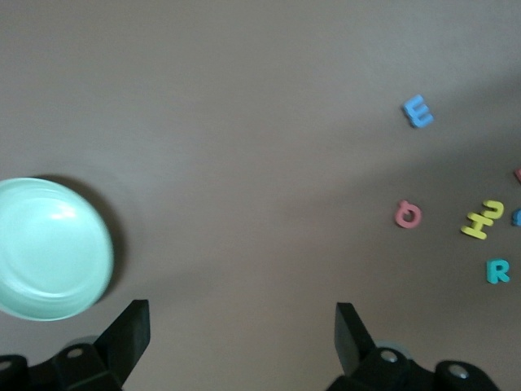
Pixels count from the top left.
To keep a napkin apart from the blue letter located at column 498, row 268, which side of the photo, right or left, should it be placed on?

left

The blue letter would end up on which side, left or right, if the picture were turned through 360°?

right

